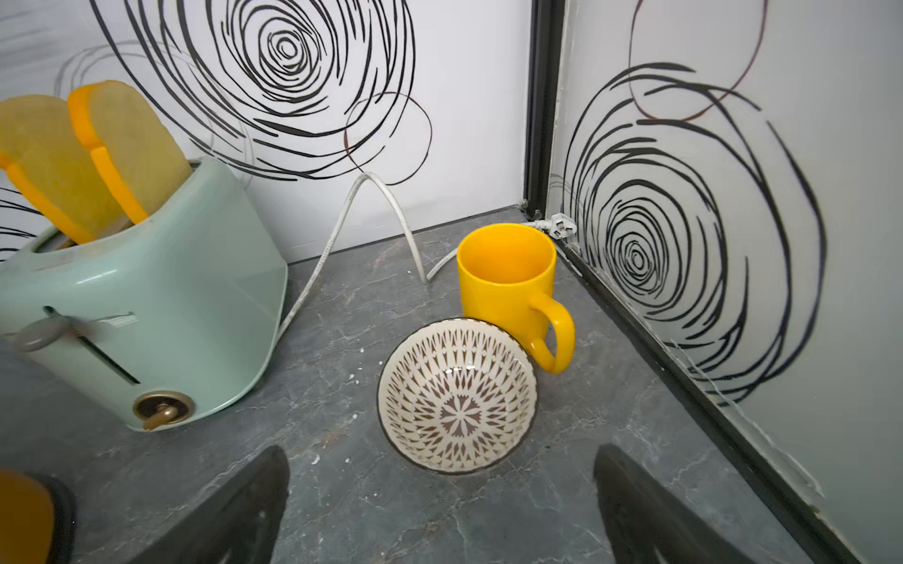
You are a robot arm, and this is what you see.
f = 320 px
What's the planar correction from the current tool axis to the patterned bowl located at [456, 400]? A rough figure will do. Right 10mm, down 113mm
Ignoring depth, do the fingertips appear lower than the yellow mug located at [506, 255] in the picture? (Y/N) Y
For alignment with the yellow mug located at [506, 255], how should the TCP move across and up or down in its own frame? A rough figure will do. Right 57mm, down 24mm
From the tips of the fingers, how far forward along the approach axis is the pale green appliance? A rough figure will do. 131mm
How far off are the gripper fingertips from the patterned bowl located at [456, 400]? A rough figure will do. 174mm
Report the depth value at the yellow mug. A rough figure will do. 293mm
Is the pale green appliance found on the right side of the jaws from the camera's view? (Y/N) N
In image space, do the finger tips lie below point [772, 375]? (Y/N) Y
